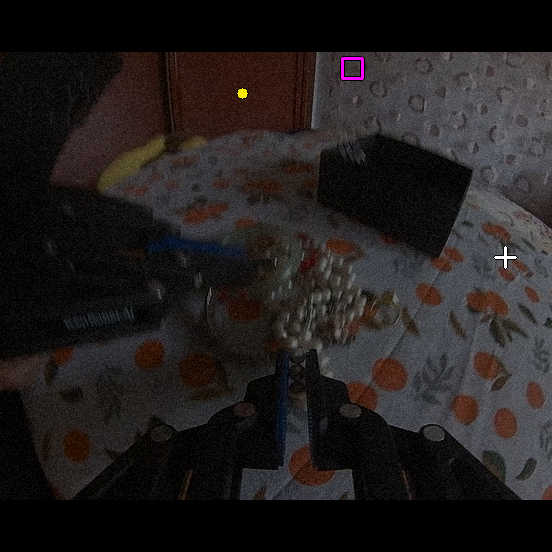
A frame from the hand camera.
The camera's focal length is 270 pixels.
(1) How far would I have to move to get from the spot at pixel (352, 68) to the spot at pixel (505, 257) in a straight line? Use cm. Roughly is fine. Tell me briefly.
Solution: Just about 218 centimetres.
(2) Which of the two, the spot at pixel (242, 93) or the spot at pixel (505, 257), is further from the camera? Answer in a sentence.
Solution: The spot at pixel (242, 93) is further.
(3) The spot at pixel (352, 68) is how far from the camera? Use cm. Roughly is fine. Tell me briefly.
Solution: Estimated at 160 centimetres.
